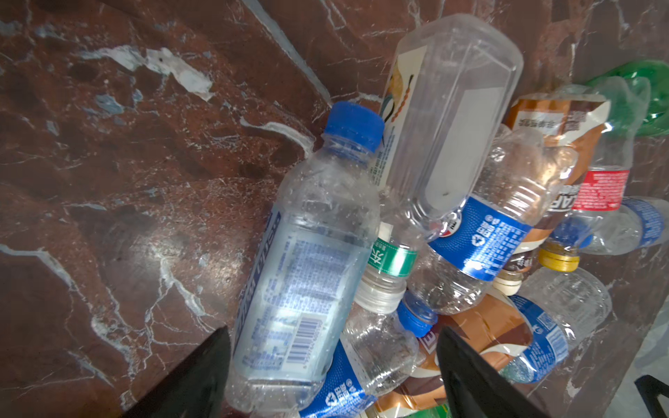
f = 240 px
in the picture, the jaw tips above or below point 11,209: Below.
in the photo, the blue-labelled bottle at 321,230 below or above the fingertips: Above.
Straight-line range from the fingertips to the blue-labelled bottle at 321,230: 4.5 centimeters.
